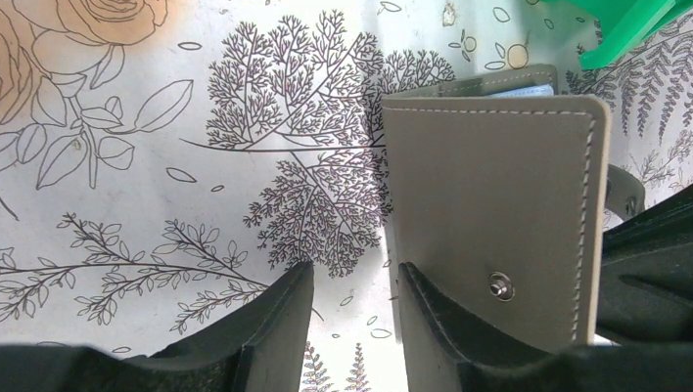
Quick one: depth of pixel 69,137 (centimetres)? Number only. 11.6
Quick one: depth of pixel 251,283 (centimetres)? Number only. 14.4
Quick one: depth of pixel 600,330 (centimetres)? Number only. 14.6
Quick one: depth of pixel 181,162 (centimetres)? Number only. 12.8
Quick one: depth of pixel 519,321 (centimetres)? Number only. 11.1
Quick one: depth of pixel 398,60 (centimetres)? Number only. 14.9
